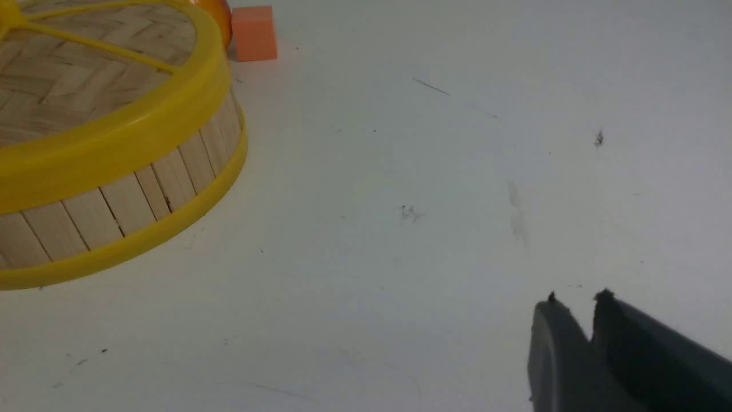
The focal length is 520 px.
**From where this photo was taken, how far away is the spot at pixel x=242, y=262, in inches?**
11.8

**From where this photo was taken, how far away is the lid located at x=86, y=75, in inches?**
11.6

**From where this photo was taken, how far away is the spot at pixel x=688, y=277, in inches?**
10.8

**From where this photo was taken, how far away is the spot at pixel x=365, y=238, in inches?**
12.1

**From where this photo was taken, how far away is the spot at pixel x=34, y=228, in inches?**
10.6

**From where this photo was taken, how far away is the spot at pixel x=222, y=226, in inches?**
12.6

